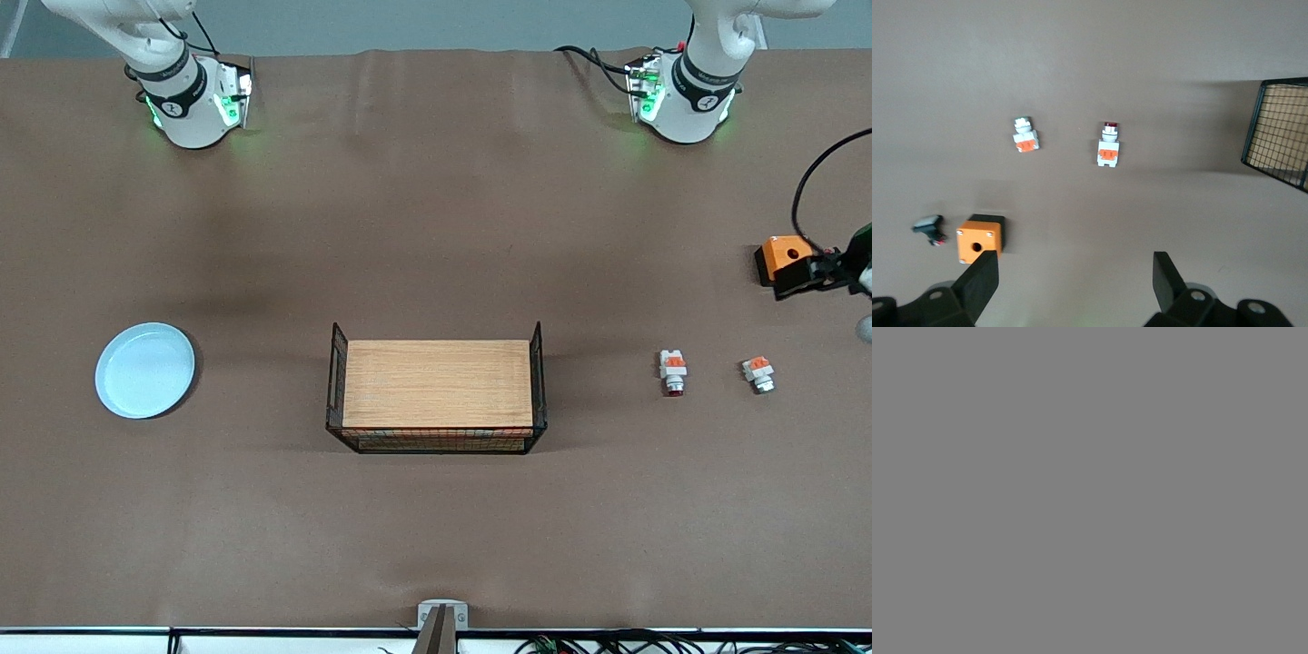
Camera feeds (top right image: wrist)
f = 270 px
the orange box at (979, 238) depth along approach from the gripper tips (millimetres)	332
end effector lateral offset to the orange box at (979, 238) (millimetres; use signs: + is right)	-207
